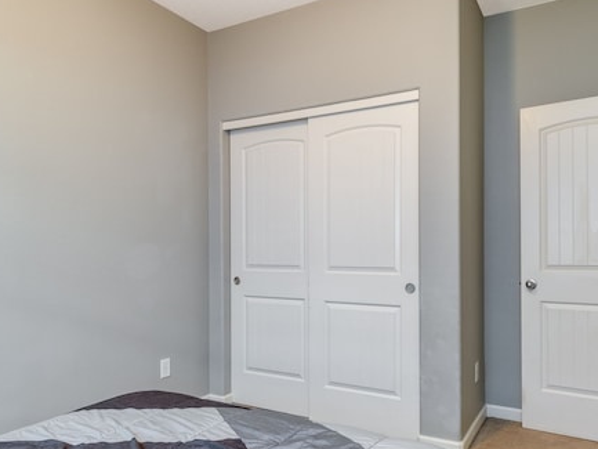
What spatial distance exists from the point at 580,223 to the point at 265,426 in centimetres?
230

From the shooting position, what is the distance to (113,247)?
2766 mm

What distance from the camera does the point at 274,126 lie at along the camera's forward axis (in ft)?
10.7

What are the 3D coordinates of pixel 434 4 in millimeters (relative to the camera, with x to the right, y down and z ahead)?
(749, -1201, 2600)

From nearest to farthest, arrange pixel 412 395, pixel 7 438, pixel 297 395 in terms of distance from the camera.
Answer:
pixel 7 438
pixel 412 395
pixel 297 395

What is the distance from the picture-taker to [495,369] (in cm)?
299

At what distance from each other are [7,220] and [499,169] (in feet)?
9.22

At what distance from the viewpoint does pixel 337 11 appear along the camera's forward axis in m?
2.95

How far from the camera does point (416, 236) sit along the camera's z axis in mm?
2609

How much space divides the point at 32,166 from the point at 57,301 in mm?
683

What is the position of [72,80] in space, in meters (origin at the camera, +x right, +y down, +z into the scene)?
(-1.19, -0.75, 2.62)

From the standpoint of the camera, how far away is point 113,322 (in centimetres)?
274

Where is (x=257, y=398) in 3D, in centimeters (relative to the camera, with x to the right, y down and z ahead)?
(-29, 122, 323)

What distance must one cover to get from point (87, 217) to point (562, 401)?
2.97m

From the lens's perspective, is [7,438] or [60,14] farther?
[60,14]

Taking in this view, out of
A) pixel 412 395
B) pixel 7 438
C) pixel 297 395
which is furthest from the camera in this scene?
pixel 297 395

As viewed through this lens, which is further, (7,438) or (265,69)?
(265,69)

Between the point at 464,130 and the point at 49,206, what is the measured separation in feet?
7.33

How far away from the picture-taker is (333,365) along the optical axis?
2.91m

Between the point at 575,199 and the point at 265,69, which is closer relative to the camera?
the point at 575,199

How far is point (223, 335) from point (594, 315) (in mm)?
2420

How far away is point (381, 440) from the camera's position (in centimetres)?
128

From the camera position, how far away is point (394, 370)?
266 cm
